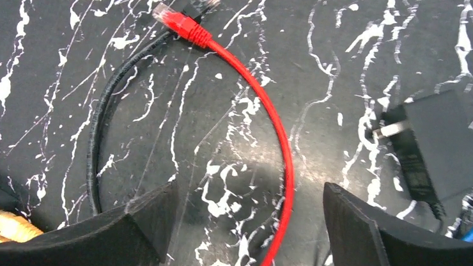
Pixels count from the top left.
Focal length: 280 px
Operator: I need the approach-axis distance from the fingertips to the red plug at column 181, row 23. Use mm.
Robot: 122 mm
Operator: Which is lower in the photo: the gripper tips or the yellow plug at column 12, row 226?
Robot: the yellow plug at column 12, row 226
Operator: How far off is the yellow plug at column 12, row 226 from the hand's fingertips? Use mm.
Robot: 175 mm
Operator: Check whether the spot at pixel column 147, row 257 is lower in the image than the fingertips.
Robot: yes
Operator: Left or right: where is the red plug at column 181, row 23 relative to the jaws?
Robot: left
